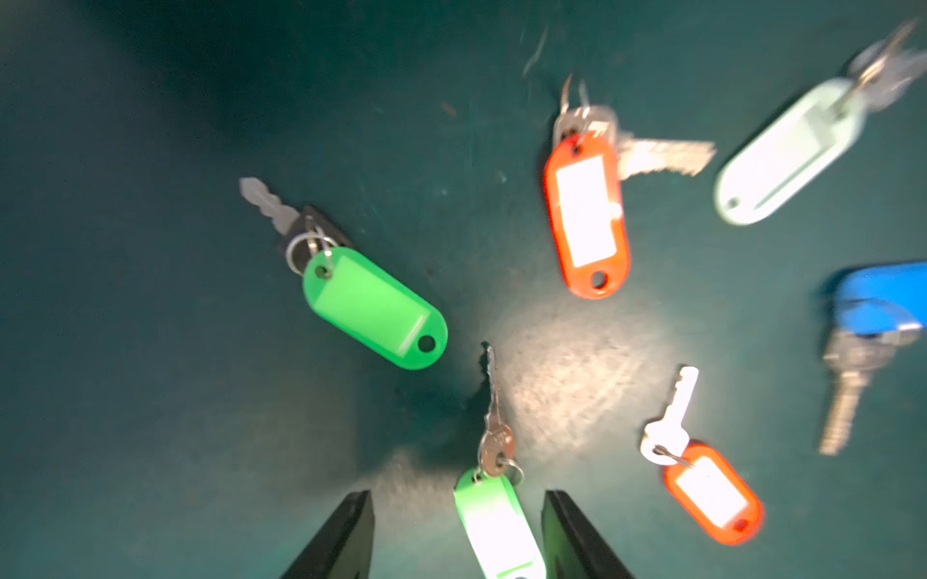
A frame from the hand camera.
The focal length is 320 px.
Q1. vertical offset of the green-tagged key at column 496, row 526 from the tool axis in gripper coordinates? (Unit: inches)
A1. Down: 1.2 in

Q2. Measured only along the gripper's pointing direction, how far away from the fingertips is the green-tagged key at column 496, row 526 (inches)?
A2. 0.3 in

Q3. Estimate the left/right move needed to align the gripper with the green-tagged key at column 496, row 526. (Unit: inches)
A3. Right: 0.5 in

